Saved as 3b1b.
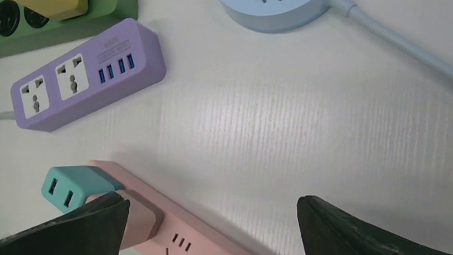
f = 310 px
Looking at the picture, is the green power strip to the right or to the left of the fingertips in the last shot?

left

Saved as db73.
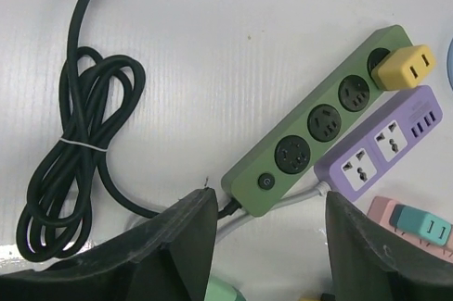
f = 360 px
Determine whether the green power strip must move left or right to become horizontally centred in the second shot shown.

left

